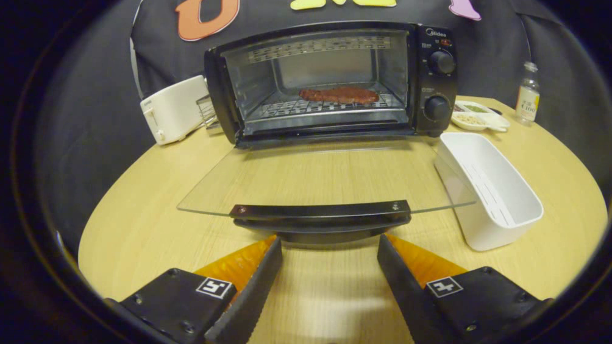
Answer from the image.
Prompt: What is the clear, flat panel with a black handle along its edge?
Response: It is the glass door of the toaster oven.

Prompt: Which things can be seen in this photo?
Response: A black oven with food inside, a white appliance, a white bin, a divided dish and a bottle are on a table.

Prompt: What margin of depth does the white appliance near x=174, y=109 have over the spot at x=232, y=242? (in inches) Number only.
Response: 8.7

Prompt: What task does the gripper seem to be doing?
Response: Opening or closing an oven door

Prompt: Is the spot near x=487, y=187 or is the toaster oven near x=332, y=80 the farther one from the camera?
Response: toaster oven

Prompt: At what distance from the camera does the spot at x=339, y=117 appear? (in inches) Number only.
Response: 10.8

